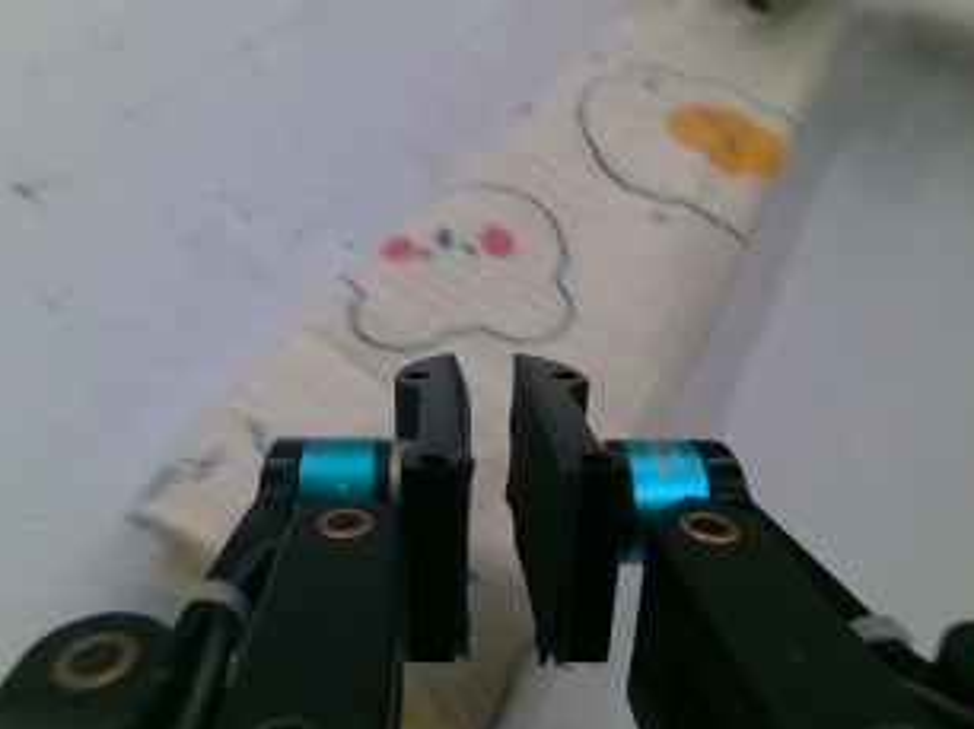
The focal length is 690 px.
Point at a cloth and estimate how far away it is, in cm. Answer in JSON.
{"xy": [564, 259], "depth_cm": 16.3}
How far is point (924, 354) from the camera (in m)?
0.191
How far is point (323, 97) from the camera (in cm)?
22.6
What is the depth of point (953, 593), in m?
0.150
